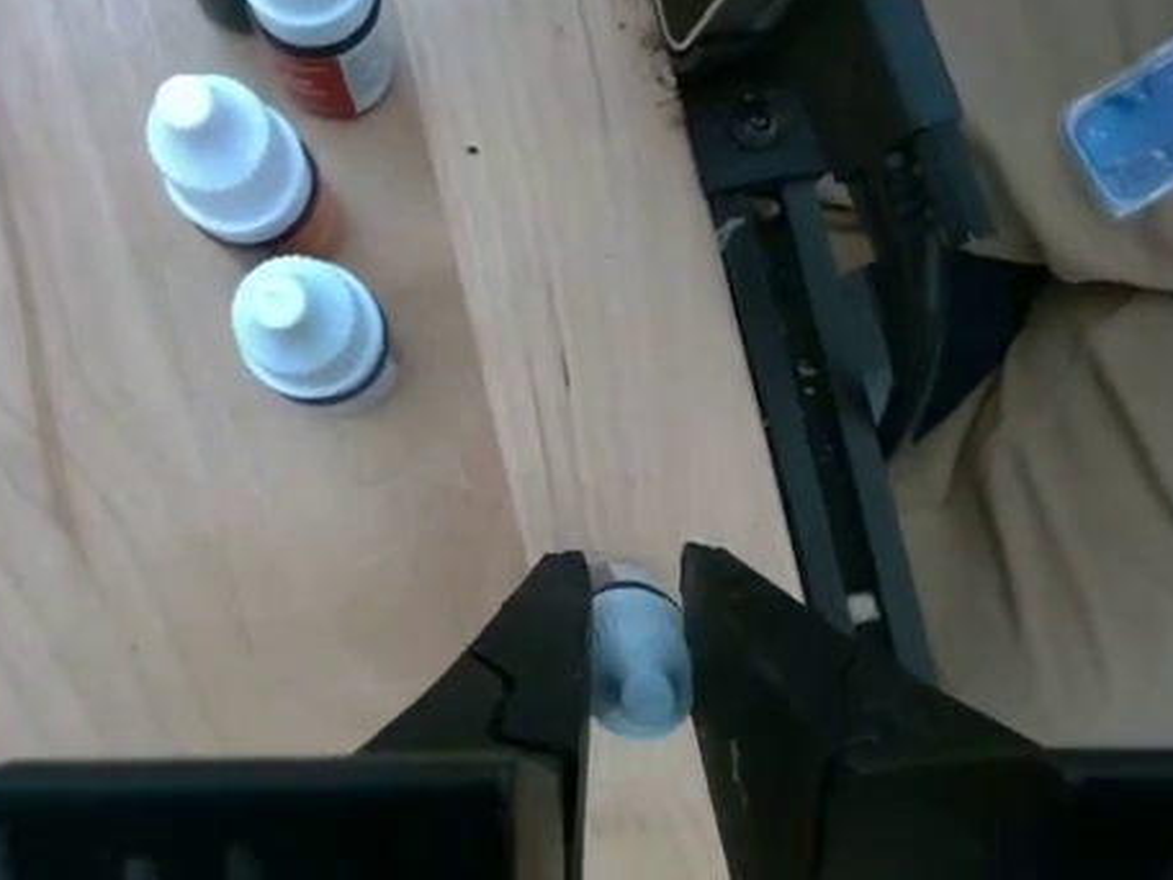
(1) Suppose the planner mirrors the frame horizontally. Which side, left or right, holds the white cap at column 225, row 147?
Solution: right
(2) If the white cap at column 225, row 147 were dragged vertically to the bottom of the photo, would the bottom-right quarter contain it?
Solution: no
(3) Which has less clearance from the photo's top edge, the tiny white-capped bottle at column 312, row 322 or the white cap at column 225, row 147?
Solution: the white cap
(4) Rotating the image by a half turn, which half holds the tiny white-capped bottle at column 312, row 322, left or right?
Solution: right
